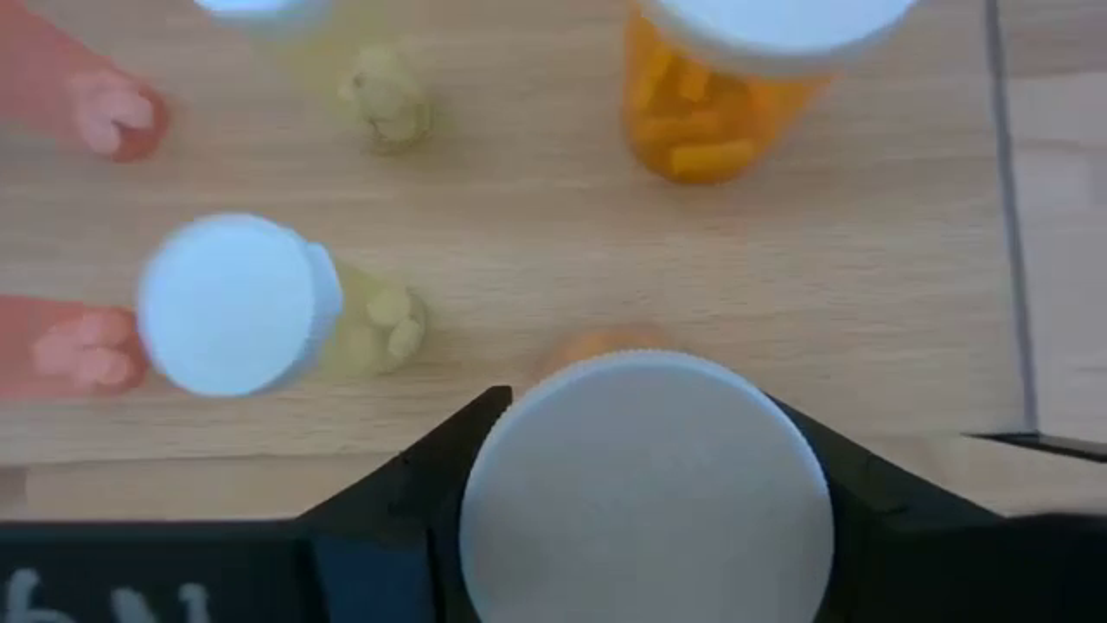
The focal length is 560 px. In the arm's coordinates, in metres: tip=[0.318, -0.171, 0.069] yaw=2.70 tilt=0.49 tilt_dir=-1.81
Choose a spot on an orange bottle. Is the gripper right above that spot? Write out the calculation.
Orange bottle: pixel (644, 468)
Where the gripper would land: (616, 409)
Error right in the image ≈ 0.004 m
Error up in the image ≈ -0.006 m
Image right, in the arm's axes = (cos(yaw), sin(yaw)) = (cos(2.70), sin(2.70)) = (-0.904, 0.427)
Image up, in the arm's axes = (-sin(yaw), cos(yaw)) = (-0.427, -0.904)
Move = error right × image right + error up × image up = 0.004 × (-0.904, 0.427) + (-0.006) × (-0.427, -0.904) = (-0.001, 0.007) m
Goal = tip + move = (0.318, -0.171) + (-0.001, 0.007) = (0.317, -0.164) m
Length of the move = √((-0.001)² + 0.007²) = 0.007 m
Lined up (within 0.02 m)? 0.007 < 0.02, so yes
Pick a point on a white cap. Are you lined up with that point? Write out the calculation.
White cap: pixel (493, 468)
Where the gripper would land: (616, 409)
Error right in the image ≈ -0.015 m
Error up in the image ≈ -0.005 m
Image right, in the arm's axes = (cos(yaw), sin(yaw)) = (cos(2.70), sin(2.70)) = (-0.904, 0.427)
Image up, in the arm's axes = (-sin(yaw), cos(yaw)) = (-0.427, -0.904)
Move = error right × image right + error up × image up = -0.015 × (-0.904, 0.427) + (-0.005) × (-0.427, -0.904) = (0.016, -0.002) m
Goal = tip + move = (0.318, -0.171) + (0.016, -0.002) = (0.334, -0.173) m
Length of the move = √(0.016² + (-0.002)²) = 0.016 m
Lined up (within 0.02 m)? 0.016 < 0.02, so yes
